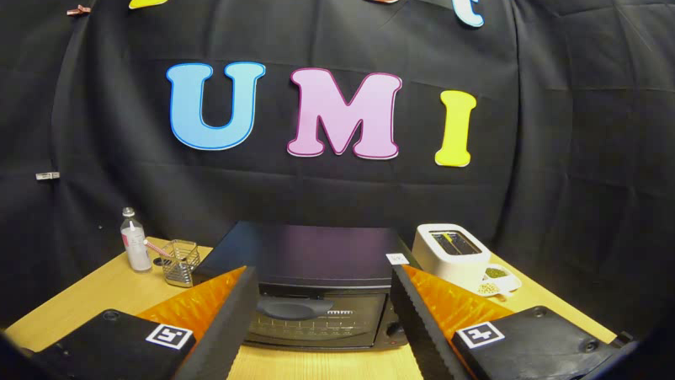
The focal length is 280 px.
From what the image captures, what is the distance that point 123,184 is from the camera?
714mm

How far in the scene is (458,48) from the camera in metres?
0.844

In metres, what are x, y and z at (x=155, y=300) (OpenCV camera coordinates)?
(-0.373, 0.284, 0.443)

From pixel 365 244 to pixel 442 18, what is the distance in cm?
98.4

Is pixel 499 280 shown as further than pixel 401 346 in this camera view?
Yes

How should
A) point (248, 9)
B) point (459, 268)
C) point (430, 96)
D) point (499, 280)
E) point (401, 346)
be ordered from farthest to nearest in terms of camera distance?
point (430, 96) > point (248, 9) > point (499, 280) > point (459, 268) > point (401, 346)

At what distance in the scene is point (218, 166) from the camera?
78.9 centimetres

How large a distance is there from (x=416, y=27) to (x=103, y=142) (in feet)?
3.932

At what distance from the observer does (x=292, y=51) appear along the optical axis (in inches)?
29.41

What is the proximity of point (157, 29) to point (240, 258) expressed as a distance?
2.916 feet

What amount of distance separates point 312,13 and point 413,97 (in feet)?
1.556

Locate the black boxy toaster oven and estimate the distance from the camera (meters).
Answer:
(311, 289), 0.316 meters

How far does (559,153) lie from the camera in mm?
843

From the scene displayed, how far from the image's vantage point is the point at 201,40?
672 mm

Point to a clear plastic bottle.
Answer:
(135,239)

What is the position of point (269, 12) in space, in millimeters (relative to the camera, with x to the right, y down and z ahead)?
(-217, -651, 694)

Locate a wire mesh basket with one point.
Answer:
(183,264)

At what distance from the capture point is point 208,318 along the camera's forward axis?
0.289 ft

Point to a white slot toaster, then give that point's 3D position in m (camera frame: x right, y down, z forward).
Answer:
(451, 254), at (0.216, 0.146, 0.482)

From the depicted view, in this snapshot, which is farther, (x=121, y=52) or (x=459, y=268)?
(x=121, y=52)

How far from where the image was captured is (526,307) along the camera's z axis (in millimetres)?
456
